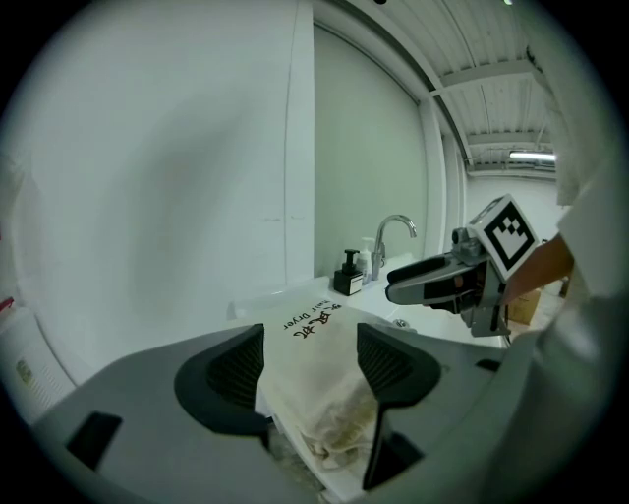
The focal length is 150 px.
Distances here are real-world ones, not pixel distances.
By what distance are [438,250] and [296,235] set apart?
5.599 ft

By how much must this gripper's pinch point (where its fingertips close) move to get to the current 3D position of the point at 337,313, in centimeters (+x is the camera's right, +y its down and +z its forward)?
(3.0, 5.3, 13.2)

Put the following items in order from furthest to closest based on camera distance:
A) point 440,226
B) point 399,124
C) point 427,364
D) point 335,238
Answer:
point 440,226, point 399,124, point 335,238, point 427,364

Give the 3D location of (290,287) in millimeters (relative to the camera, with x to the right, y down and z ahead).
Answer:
(-73, 107, 425)

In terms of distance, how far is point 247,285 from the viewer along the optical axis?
0.374 metres

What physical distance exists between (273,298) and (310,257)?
0.548 ft

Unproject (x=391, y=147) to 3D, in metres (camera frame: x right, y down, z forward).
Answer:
(0.558, -0.765, 0.878)

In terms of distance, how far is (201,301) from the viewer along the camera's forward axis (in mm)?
316

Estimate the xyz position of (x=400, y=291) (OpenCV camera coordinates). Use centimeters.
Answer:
(9.5, 4.5, 15.0)

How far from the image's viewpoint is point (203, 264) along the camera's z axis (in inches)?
12.21

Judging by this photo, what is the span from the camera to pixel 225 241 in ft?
1.084

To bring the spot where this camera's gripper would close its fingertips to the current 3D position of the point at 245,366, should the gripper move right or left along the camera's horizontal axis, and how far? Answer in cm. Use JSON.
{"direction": "left", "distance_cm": 4.3}

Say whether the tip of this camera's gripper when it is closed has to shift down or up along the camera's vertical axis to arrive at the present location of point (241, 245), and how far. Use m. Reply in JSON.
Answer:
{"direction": "up", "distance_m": 0.069}

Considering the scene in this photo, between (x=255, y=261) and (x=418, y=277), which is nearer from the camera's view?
(x=418, y=277)

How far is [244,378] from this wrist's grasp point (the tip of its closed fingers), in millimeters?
70

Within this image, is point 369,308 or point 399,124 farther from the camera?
point 399,124

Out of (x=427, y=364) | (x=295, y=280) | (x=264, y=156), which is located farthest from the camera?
(x=295, y=280)

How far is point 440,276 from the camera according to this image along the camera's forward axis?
0.127 m

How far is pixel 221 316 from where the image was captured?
34.5cm

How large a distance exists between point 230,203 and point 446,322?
33.89 inches

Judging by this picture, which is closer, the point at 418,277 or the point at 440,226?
the point at 418,277

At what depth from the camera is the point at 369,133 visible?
732 millimetres

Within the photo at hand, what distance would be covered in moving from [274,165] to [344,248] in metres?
0.503

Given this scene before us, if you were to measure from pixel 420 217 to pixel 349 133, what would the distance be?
1.116 metres

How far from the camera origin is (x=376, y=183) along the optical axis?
32.13 inches

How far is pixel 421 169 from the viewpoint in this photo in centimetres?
121.6

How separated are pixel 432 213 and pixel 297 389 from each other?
189.1 cm
